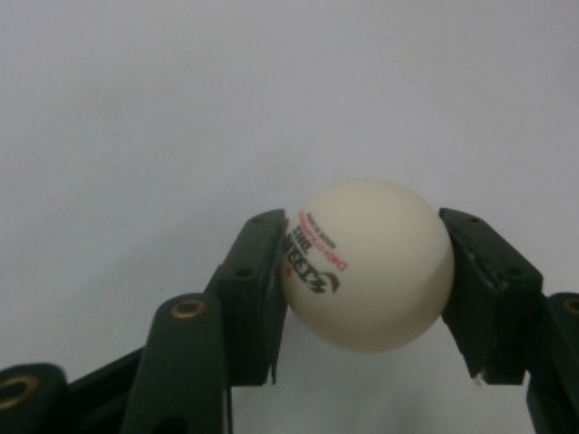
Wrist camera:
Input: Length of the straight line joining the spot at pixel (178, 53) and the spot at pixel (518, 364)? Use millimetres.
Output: 174 millimetres
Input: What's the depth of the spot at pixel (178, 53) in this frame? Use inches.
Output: 7.0 inches
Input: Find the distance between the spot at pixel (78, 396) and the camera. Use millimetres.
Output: 65 millimetres
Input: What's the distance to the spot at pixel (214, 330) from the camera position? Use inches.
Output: 2.3 inches
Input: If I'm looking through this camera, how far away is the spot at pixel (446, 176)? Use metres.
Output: 0.169 metres
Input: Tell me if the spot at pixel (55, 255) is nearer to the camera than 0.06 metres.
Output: Nope
